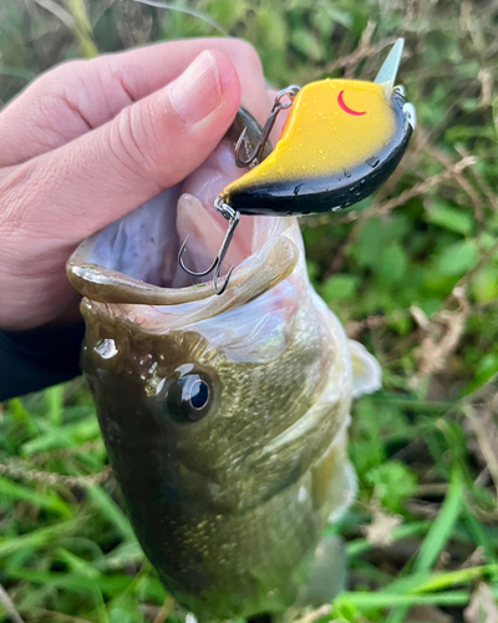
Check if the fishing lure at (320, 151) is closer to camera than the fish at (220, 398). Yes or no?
Yes
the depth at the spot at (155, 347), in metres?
0.201 metres
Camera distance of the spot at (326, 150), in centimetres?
17.1 centimetres
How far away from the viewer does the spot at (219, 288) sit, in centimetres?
18.7 centimetres
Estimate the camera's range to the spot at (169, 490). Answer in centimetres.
22.2 centimetres
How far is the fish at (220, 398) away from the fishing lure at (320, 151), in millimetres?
84 millimetres
